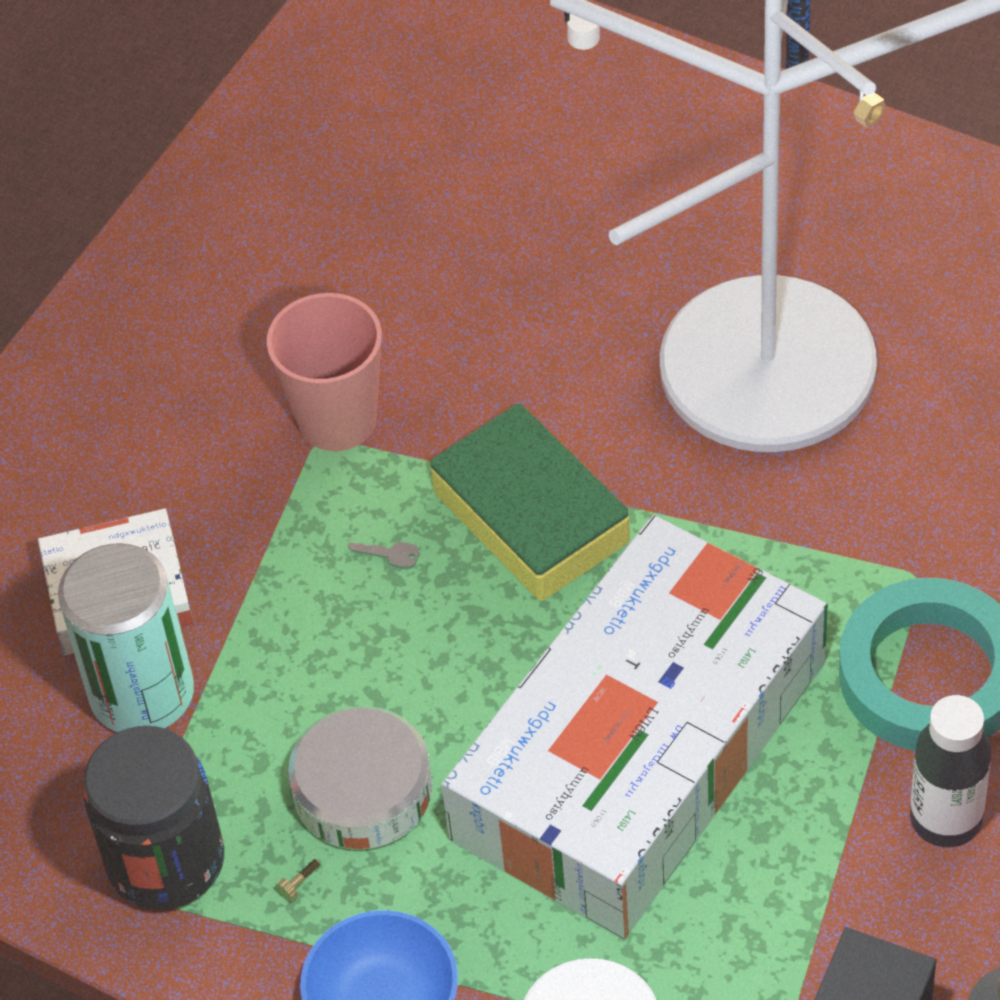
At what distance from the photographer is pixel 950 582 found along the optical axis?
6.467 ft

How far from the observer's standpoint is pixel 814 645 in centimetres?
193.1

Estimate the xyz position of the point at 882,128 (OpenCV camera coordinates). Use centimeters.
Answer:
(26.9, -26.2, 223.0)

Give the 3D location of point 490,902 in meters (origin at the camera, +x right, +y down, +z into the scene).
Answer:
(-0.006, 0.240, 1.885)

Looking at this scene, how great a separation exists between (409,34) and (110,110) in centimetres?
89.3

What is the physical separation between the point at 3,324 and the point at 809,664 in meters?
1.266

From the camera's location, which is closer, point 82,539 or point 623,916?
point 623,916

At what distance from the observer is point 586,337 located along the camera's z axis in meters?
2.135

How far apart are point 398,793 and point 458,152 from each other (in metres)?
0.547

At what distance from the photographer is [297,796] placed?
1899 millimetres

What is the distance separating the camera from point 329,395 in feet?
6.647

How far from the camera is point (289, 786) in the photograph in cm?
194.0

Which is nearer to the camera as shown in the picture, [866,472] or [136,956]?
[136,956]

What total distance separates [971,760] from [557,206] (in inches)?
22.46

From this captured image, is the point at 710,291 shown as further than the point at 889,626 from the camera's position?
Yes

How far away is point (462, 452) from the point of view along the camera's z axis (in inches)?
80.26

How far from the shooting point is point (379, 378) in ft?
6.971
